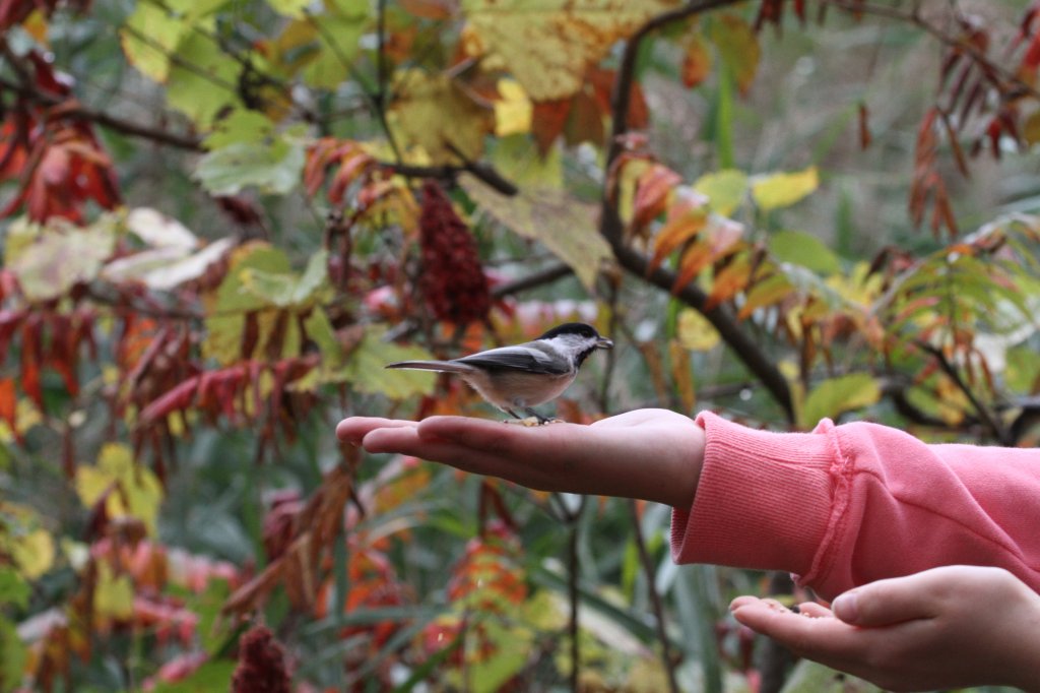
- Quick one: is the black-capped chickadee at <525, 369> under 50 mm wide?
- Yes
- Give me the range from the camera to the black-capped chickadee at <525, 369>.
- 79 cm
